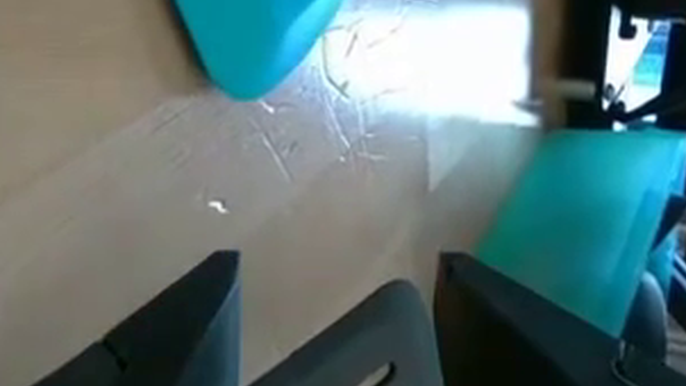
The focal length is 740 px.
(1) From where this photo was taken, how far away is the point at column 42, row 130? Roughly is fine. Reply in plain English.
Solution: The camera is separated from the point at column 42, row 130 by 12 centimeters.
(2) The point at column 434, row 248 — depth? Roughly is fine. Reply in plain English.
Solution: The point at column 434, row 248 has a depth from the camera of 30 centimeters.
(3) Distance between the point at column 434, row 248 and the point at column 198, row 169 please
Roughly is fine. Reply in plain English.
Solution: In the real scene, the point at column 434, row 248 and the point at column 198, row 169 are separated by 16 centimeters, point to point.
(4) How much distance separates the camera from the point at column 314, row 189? Roughly is fine. Reply in plain English.
Solution: The point at column 314, row 189 sits 21 centimeters from the camera.
(5) The point at column 643, row 110 is further than the point at column 198, row 169 by how much? Roughly is fine. Reply in plain English.
Solution: Depth-wise, the point at column 643, row 110 exceeds the point at column 198, row 169 by 28 centimeters.
(6) please estimate depth for the point at column 298, row 219
Roughly is fine. Reply in plain English.
Solution: The scene depth at the point at column 298, row 219 is 20 centimeters.
(7) From the camera, how far is the point at column 612, row 191? Roughly is fine. Reply in plain English.
Solution: The photo places the point at column 612, row 191 at a depth of 36 centimeters.
